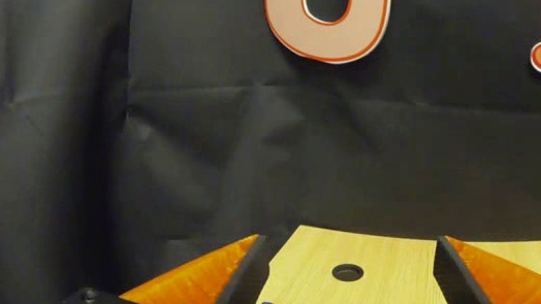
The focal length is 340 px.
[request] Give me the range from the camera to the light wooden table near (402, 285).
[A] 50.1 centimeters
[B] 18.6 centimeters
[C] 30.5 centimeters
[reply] A
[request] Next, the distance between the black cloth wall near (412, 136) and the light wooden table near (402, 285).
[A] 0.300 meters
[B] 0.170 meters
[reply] A
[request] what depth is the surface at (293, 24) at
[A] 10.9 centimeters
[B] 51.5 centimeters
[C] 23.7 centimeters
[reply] B
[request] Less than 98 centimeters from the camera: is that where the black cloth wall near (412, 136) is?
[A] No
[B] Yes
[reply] B
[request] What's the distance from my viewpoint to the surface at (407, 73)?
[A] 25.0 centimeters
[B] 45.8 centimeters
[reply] B
